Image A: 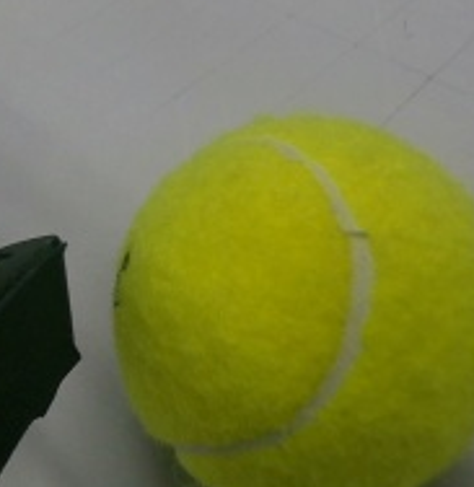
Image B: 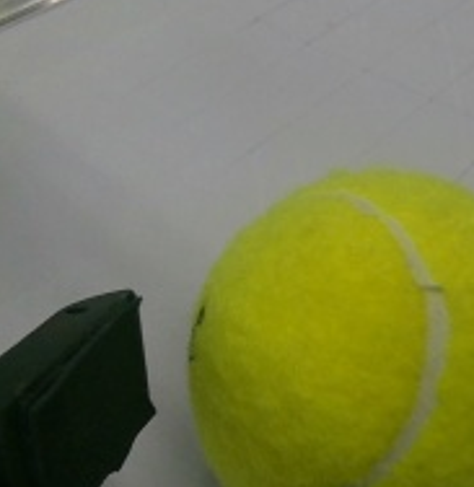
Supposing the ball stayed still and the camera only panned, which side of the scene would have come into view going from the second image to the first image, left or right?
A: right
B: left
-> A
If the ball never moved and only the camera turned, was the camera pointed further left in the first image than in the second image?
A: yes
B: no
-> B
